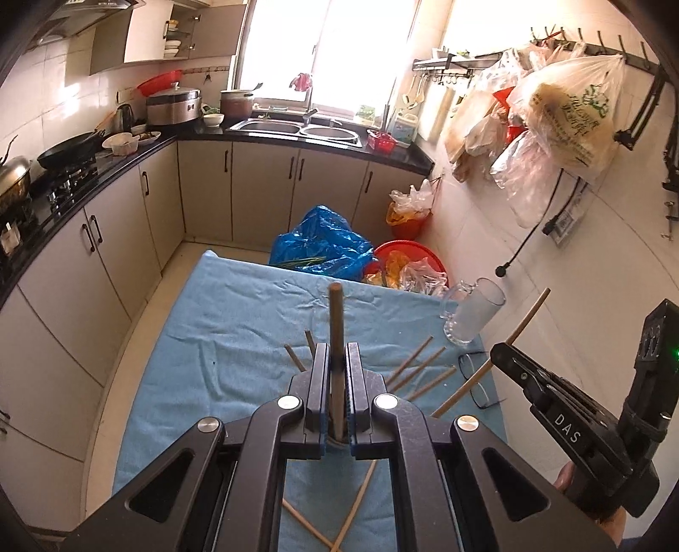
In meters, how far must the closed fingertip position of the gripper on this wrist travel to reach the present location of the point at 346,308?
0.429

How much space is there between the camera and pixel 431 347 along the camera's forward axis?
53.3cm

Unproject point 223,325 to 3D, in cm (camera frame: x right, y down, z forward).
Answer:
(-21.6, 8.1, 45.5)

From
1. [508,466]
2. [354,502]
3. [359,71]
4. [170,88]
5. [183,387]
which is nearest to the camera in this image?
[508,466]

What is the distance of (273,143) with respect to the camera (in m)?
1.177

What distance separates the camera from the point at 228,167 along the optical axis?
49.46 inches

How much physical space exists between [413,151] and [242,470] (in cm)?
175.4

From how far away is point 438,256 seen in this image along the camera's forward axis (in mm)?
1114

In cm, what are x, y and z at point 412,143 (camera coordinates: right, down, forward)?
(50.4, -93.5, 152.4)

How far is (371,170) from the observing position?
1.290 m

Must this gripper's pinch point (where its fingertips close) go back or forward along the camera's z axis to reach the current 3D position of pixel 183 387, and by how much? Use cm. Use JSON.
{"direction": "forward", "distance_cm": 22.0}

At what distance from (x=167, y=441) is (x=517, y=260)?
906 mm

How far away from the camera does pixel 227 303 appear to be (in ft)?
1.618

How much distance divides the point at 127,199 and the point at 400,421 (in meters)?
1.288

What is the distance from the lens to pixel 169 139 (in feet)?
3.292

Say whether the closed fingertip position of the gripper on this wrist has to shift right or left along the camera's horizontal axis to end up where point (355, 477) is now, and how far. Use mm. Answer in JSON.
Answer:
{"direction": "right", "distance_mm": 28}

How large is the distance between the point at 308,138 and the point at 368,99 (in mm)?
688

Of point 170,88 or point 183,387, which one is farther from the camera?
point 170,88

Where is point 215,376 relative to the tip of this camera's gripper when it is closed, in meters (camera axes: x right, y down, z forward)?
(-0.203, 0.121, 0.251)

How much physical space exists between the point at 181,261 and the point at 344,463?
1.592m

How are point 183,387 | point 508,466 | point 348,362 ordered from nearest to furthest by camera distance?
point 508,466 → point 348,362 → point 183,387

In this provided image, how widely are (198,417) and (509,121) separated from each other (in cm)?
97.1

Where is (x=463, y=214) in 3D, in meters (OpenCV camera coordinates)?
(0.507, -0.276, 0.940)

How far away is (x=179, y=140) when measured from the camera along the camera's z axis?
109.8 cm

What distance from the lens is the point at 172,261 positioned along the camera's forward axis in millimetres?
1454

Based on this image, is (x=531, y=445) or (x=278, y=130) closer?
(x=531, y=445)
